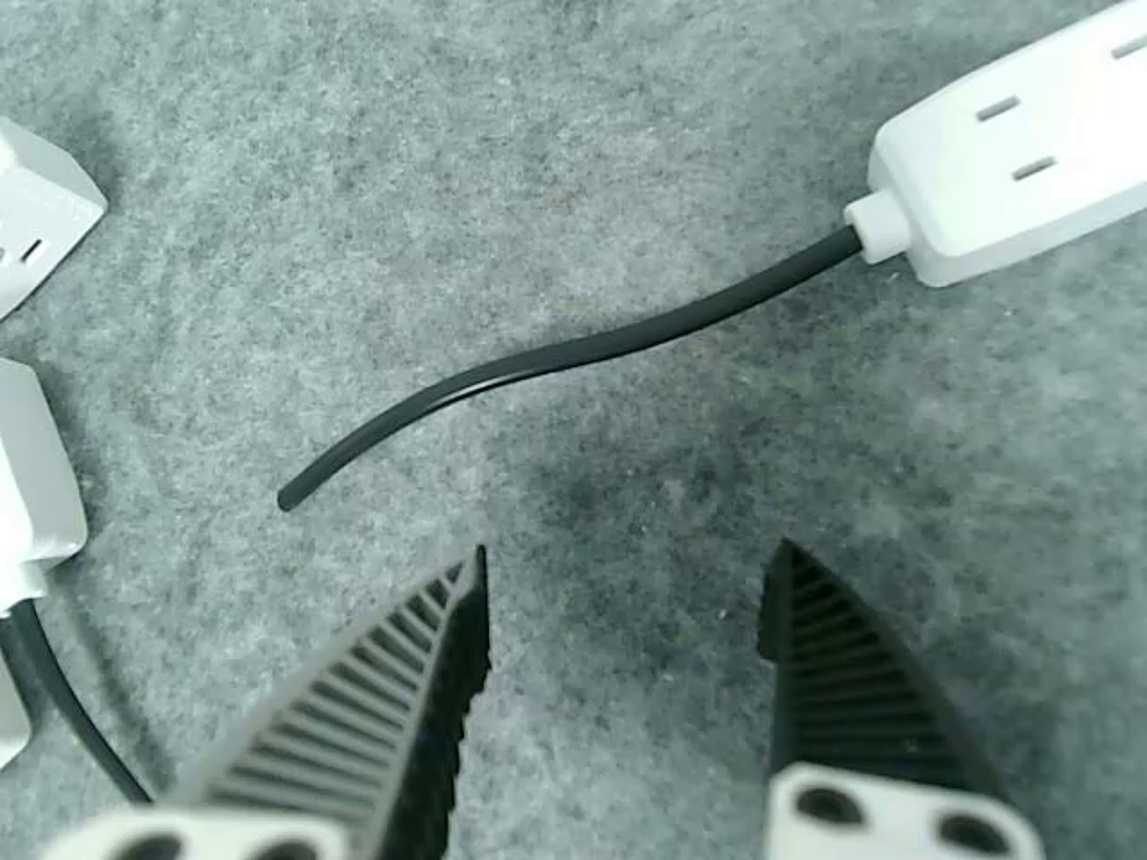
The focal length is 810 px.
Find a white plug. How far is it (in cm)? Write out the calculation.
Pixel: (1022, 160)
Endpoints: (979, 72), (1057, 244)
Size in the image = √((1057 - 979)² + (244 - 72)²) = 189 px
Actual size ≈ 2.9 cm
Depth = focal length × actual size / size in the image = 810 × 2.9 / 189 = 12.4 cm
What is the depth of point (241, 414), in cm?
16.3
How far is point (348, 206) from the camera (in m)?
0.16
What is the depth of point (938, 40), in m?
0.14
